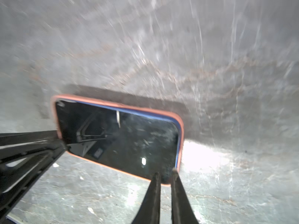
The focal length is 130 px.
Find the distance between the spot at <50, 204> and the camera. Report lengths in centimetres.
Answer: 25.1 centimetres
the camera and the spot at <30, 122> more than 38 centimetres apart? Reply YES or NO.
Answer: NO
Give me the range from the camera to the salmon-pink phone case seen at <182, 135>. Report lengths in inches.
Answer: 4.8 inches
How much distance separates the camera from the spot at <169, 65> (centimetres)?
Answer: 11.1 centimetres
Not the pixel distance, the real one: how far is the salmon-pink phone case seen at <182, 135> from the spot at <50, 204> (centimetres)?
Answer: 27.3 centimetres
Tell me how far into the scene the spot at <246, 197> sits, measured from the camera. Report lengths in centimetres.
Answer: 11.3 centimetres
